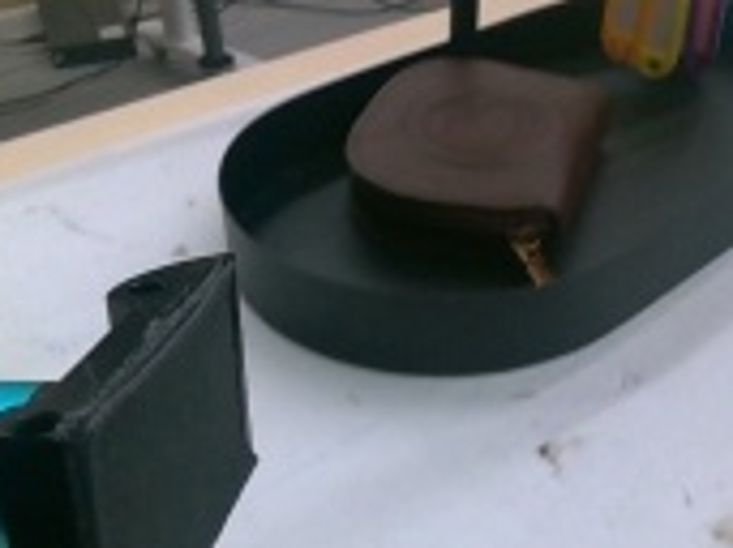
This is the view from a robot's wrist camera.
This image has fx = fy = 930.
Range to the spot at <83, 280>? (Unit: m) 0.329 m
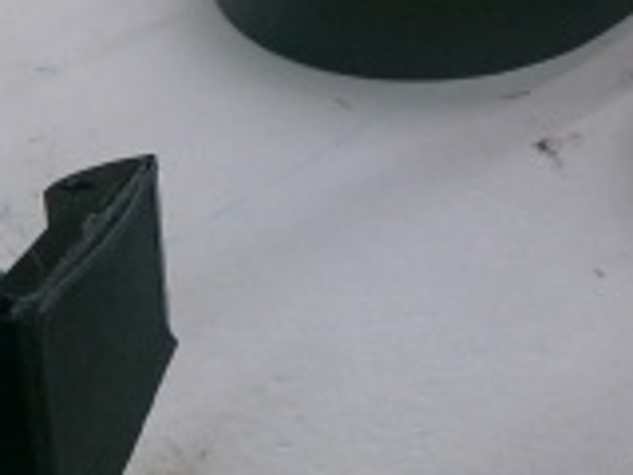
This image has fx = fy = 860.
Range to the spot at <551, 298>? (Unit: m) 0.189 m
